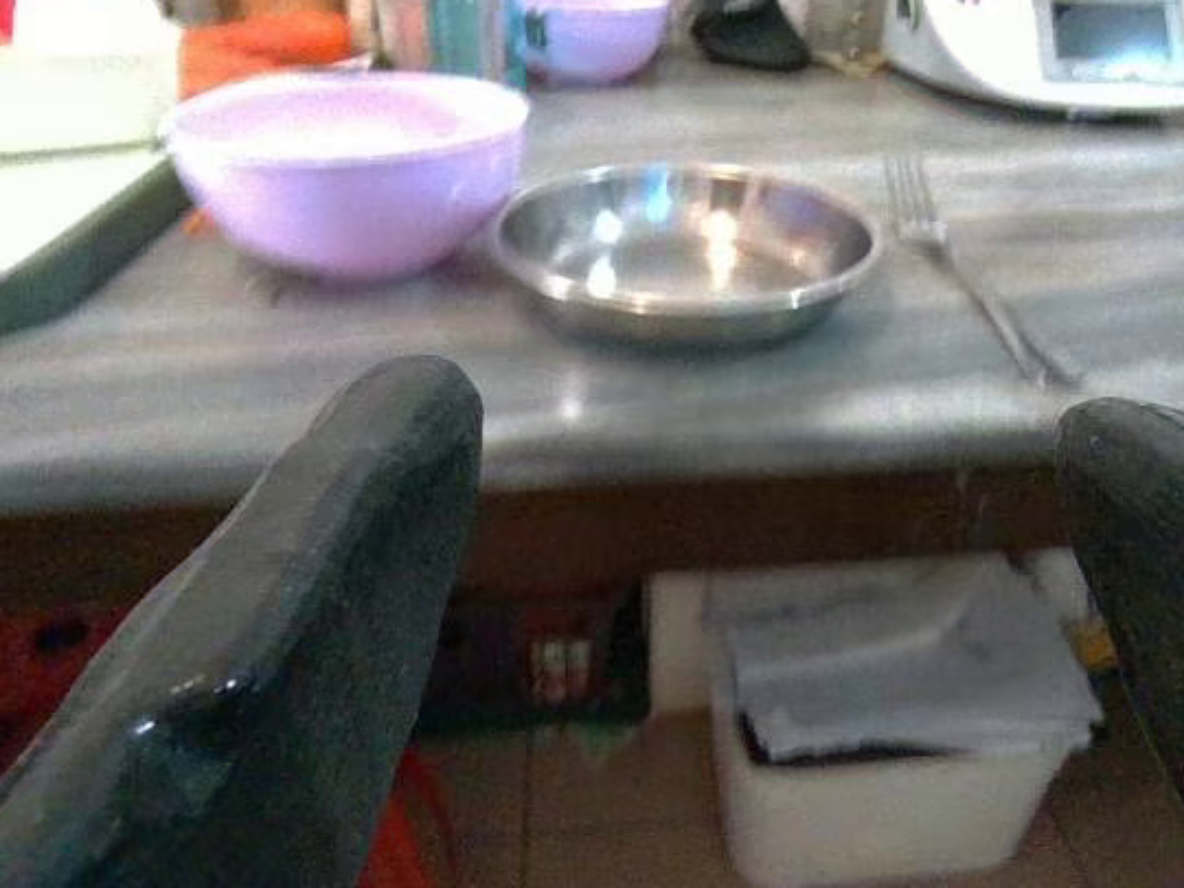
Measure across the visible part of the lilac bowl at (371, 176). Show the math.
Actual size ~ 12.5 cm
Edges: (180, 176), (518, 176)
Size in pixels = 518 - 180 = 338 px
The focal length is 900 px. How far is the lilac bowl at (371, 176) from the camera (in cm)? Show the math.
Distance from the camera = focal length * actual size / size in pixels = 900 * 12.5 / 338 = 33.3 cm
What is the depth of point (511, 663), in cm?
90.6
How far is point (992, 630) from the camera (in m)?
0.768
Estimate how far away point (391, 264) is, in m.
0.352
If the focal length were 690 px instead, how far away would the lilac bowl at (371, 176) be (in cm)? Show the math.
Distance from the camera = focal length * actual size / size in pixels = 690 * 12.5 / 338 = 25.5 cm
